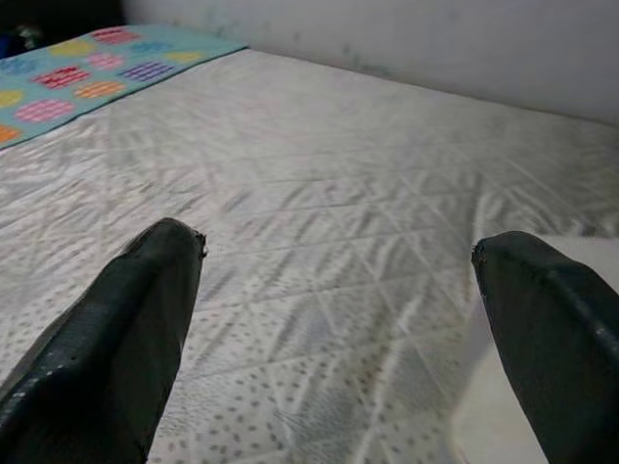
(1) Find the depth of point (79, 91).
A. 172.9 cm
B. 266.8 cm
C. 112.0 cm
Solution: C
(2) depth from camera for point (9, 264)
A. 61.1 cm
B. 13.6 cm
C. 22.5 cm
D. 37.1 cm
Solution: A
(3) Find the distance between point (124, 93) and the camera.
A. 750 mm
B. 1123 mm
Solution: B
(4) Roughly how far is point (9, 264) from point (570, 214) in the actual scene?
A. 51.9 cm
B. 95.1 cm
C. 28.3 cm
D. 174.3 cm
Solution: B
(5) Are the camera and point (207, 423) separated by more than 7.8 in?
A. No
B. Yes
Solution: B
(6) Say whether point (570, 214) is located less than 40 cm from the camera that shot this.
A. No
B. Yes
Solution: A
